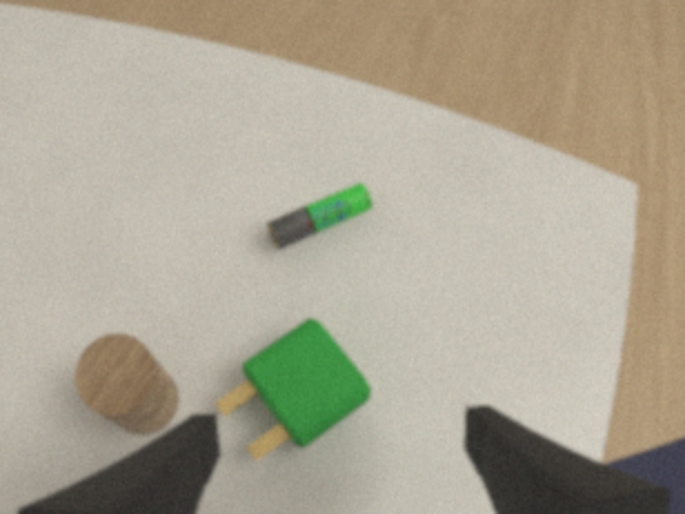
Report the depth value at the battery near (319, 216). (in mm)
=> 251 millimetres.
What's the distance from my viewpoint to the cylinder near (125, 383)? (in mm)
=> 182 millimetres.
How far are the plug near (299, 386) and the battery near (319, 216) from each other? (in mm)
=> 83 millimetres.
